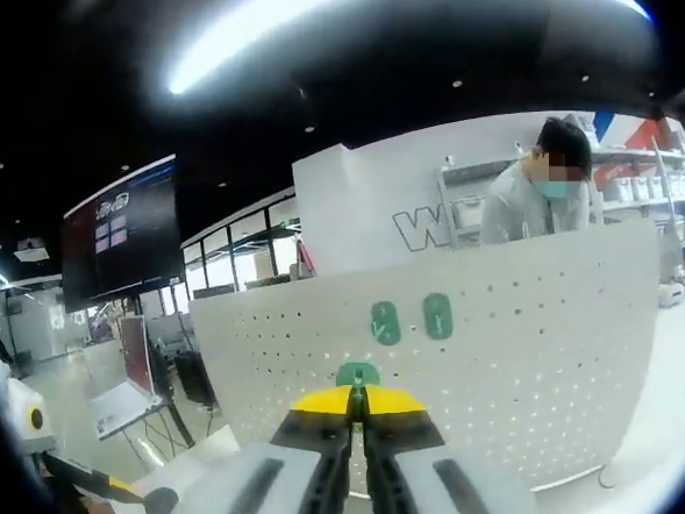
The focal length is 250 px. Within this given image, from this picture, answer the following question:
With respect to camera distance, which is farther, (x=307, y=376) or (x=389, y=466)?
(x=307, y=376)

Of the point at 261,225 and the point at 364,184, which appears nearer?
the point at 364,184

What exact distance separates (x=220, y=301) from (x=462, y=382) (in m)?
0.344

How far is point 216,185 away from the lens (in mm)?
3273

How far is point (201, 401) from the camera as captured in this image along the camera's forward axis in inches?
78.58

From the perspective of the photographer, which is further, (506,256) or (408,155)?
(408,155)

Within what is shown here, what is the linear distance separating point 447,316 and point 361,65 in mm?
2251

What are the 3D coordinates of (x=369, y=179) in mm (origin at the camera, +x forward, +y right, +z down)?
(2843, 314, -931)

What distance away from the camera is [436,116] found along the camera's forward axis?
2.346 m

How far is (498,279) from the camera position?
18.8 centimetres

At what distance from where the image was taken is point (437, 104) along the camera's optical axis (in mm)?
2121

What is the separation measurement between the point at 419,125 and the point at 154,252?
9.544 feet

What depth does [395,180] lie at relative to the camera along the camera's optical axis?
271.2 centimetres

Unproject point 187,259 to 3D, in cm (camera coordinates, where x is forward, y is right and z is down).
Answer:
(556.1, -407.7, 2.4)

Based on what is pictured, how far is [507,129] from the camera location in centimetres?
206.1

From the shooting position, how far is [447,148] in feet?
7.929

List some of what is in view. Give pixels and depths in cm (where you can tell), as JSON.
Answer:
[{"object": "person", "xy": [537, 184]}, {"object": "dark wall screen", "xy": [120, 241]}, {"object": "pegboard", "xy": [527, 345], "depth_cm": 17.4}]

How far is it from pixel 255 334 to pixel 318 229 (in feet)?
8.677
